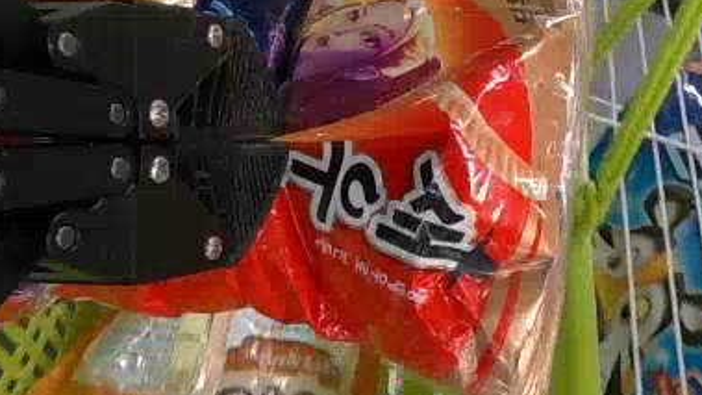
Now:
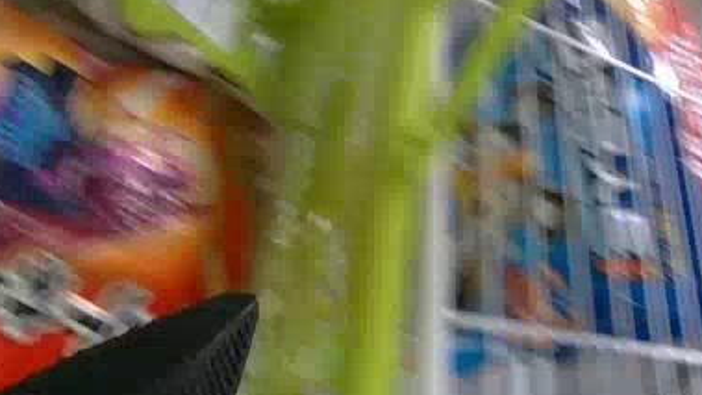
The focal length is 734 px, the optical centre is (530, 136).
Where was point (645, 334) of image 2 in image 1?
out of view
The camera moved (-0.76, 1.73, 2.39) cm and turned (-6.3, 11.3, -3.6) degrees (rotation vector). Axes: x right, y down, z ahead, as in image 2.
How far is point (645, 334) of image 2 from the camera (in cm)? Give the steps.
In image 1: out of view, so can't triangulate
Depth by eye ≈ 40.4 cm
